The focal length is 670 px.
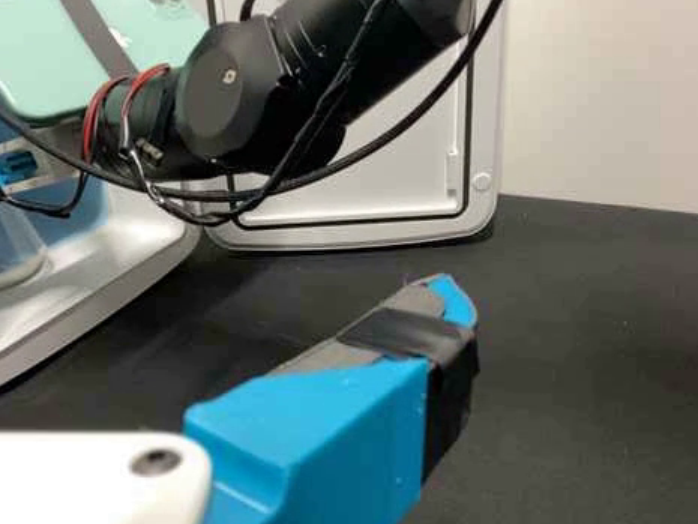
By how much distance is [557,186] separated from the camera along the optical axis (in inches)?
28.67

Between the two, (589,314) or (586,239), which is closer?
(589,314)

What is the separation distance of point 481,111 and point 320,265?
0.639 feet

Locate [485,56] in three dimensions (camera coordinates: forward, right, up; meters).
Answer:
(0.556, 0.114, 0.172)

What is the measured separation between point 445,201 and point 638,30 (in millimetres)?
253

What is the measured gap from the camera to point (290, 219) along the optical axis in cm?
60.6

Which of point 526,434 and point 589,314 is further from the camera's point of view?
point 589,314

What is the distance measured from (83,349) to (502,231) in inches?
15.15

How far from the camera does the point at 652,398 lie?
0.406 metres

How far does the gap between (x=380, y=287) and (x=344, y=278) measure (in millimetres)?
35

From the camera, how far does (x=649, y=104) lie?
2.180 ft

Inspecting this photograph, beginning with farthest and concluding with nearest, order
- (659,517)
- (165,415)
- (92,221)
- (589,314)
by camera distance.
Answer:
(92,221) → (589,314) → (165,415) → (659,517)

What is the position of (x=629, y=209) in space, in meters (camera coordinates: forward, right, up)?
(0.685, 0.284, 0.054)

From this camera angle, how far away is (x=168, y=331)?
50.0 centimetres

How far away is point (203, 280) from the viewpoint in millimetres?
576

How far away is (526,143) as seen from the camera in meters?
0.722

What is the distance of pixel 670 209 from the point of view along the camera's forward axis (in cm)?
69.4

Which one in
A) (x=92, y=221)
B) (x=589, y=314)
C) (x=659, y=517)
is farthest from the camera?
(x=92, y=221)

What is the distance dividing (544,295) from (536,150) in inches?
9.75

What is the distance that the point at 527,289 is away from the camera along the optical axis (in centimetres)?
53.6

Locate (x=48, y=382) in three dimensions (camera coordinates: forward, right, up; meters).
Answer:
(0.446, -0.196, -0.078)

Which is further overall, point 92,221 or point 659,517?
point 92,221

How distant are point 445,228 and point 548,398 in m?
0.236
